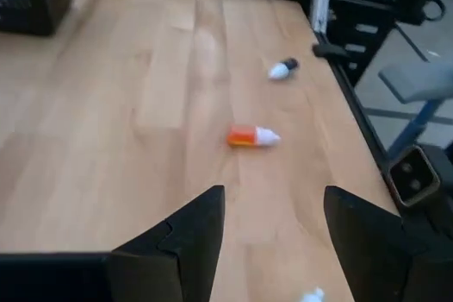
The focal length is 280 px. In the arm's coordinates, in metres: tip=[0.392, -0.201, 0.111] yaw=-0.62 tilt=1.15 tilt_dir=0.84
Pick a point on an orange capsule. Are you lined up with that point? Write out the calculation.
Orange capsule: at (251, 138)
Spot straight below the gripper: (226, 295)
Gap right in the picture ≈ 0.010 m
Gap up in the picture ≈ 0.132 m
Picture right, in the arm's axes = (cos(yaw), sin(yaw)) = (cos(-0.62), sin(-0.62)) = (0.814, -0.581)
Picture up, in the arm's axes = (-sin(yaw), cos(yaw)) = (0.581, 0.814)
Move = gap right × picture right + gap up × picture up = 0.010 × (0.814, -0.581) + 0.132 × (0.581, 0.814) = (0.085, 0.102) m
Target = tip + move = (0.392, -0.201) + (0.085, 0.102) = (0.477, -0.099) m
Distance to move = √(0.085² + 0.102²) = 0.133 m
Lined up (within 0.02 m)? 0.133 ≥ 0.02, so no
